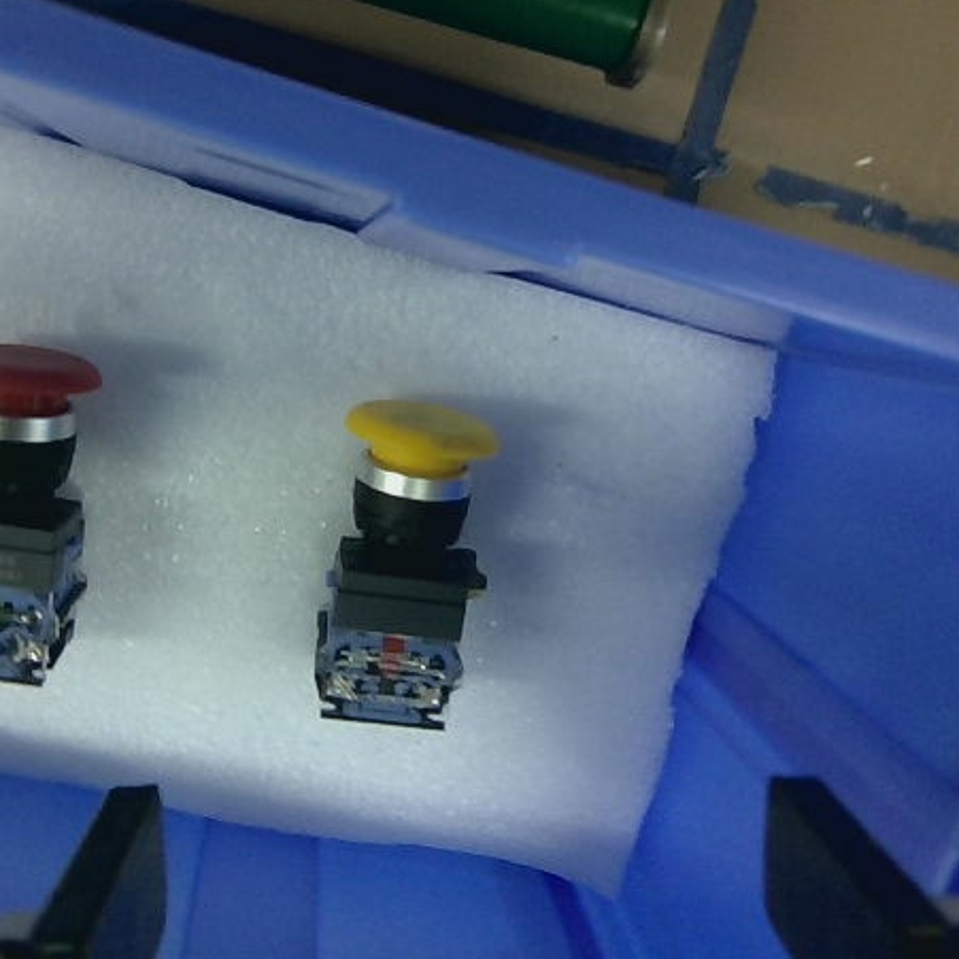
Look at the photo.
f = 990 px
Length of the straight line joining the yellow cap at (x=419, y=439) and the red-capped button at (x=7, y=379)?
I get 9.7 cm.
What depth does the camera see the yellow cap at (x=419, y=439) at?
The camera is 23.8 cm from the yellow cap at (x=419, y=439).
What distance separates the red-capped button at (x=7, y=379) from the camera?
Close to 22.7 cm.
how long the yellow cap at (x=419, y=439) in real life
It measures roughly 3.6 cm.
